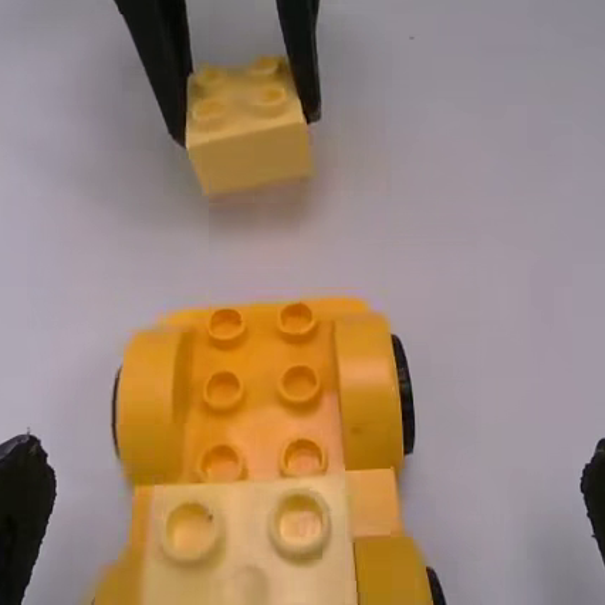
1. How far must I translate sideways so my jaws align with the light yellow block @ 250,548 in cm?
1.0 to the left
2. Give the vertical distance between the gripper's pointing direction and the light yellow block @ 250,548 in the hand-mounted camera view. I need it in cm.
0.2 down
3. How much distance separates the camera from the light yellow block @ 250,548 in cm? Number only.
8.3
